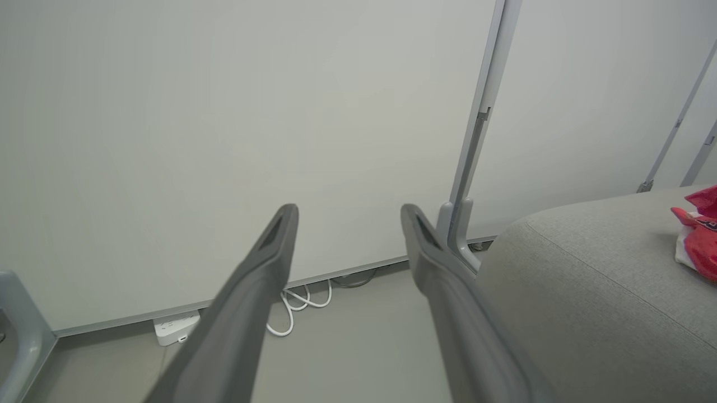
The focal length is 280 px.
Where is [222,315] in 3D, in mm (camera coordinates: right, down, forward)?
(-32, 29, 64)

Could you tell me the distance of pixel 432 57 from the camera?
0.565m

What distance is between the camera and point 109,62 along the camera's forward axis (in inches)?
15.02

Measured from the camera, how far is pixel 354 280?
31.70 inches

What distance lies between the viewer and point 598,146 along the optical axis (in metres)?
0.945

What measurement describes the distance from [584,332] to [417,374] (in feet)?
1.086

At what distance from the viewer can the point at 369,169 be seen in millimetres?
624

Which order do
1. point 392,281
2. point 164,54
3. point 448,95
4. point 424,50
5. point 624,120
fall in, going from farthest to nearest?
1. point 624,120
2. point 392,281
3. point 448,95
4. point 424,50
5. point 164,54

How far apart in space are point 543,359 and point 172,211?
0.701m

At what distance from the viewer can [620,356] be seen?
0.338 m

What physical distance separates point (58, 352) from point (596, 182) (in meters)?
1.711

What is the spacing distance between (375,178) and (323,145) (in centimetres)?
15.3

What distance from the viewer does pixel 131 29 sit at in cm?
37.6

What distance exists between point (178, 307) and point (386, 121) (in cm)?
61.2

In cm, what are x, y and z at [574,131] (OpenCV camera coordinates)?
(69.7, -19.5, 85.7)

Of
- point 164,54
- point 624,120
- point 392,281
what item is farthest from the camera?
point 624,120

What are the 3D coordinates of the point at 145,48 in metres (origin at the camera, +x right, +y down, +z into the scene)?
(-0.311, -0.213, 0.391)

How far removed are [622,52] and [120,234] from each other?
4.467 ft

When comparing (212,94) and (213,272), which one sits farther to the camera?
(213,272)

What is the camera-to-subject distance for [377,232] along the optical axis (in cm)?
71.4

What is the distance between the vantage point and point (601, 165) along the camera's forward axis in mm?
1010

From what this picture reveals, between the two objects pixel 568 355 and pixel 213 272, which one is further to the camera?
pixel 213 272

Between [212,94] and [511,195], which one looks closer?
[212,94]
